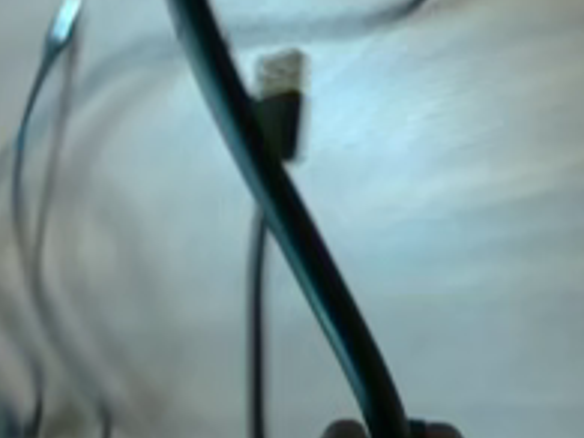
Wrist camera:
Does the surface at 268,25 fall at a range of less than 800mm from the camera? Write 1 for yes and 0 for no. 1
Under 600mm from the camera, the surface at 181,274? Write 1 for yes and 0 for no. 1
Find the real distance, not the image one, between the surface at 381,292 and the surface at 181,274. Roughly 102mm.
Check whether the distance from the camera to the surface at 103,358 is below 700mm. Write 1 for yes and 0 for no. 1
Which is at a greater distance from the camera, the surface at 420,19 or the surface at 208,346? Probably the surface at 208,346.
